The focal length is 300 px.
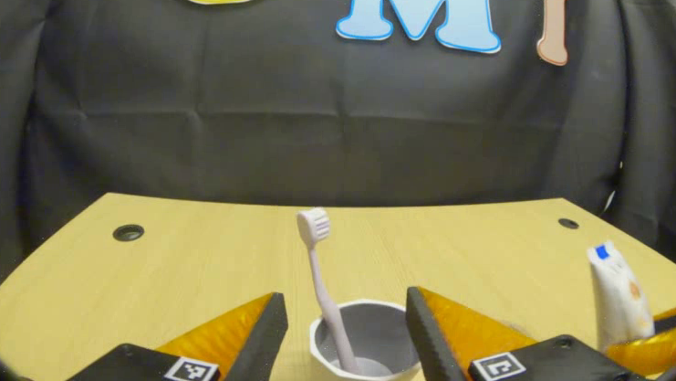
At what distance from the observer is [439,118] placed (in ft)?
2.058

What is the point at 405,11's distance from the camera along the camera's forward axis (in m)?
0.513

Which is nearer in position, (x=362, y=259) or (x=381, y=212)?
(x=362, y=259)

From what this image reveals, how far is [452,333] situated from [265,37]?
2.095 feet

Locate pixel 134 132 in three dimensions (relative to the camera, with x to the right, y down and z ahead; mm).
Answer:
(-487, -142, 563)

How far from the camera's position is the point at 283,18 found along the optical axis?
514mm

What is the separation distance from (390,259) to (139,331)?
0.373 metres

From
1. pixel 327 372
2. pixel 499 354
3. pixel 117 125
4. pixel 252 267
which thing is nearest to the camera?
pixel 499 354

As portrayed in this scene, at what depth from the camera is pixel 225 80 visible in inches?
21.89

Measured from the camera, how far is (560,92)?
21.59 inches

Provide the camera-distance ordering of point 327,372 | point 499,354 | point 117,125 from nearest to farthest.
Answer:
point 499,354, point 327,372, point 117,125

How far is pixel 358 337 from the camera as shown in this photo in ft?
0.810

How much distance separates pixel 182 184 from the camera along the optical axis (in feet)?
2.063

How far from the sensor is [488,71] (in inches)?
23.20

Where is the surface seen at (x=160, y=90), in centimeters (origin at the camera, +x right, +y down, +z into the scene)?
(-40.8, -24.6, 54.0)

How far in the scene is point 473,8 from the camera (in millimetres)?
506

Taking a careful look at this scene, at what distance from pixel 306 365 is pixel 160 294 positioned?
0.698ft

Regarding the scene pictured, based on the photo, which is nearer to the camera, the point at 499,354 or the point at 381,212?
the point at 499,354

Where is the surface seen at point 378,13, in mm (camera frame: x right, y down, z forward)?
(87, -429, 517)

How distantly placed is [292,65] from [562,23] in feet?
2.367

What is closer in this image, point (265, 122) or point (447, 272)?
point (447, 272)

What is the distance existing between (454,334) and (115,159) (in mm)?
782

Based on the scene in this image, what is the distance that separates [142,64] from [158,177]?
31.2 centimetres
